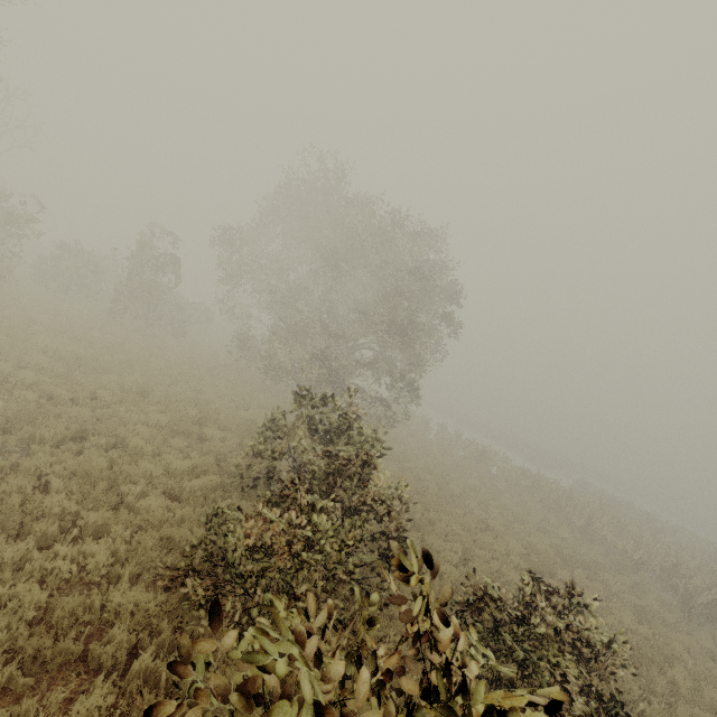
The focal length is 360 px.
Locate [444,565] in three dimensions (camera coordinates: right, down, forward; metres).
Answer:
(2.26, 5.45, 9.45)

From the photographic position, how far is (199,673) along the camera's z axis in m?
2.20

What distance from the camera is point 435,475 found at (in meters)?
18.0

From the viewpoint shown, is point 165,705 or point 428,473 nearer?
point 165,705

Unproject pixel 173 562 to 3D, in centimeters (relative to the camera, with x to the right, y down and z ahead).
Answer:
(-316, 348, 610)

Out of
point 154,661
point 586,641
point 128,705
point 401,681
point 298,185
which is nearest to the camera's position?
point 401,681

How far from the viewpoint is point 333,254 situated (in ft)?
59.1

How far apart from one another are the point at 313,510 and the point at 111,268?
33974mm

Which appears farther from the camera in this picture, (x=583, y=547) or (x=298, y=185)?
(x=298, y=185)

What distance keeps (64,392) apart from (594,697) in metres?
13.0

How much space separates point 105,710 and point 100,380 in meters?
9.81

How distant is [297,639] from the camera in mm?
1918

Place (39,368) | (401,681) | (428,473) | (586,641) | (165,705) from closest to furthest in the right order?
(165,705)
(401,681)
(586,641)
(39,368)
(428,473)

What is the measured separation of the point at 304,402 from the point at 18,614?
18.6ft

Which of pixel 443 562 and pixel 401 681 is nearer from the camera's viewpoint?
pixel 401 681

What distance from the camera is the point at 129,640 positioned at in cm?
458

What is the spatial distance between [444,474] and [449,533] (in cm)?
765

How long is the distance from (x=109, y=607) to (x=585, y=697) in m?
6.44

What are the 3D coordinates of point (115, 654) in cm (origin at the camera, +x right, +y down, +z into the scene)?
(-294, 359, 435)

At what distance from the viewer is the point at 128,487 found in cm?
747

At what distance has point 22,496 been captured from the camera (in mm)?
5898

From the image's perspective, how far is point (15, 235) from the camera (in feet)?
60.1
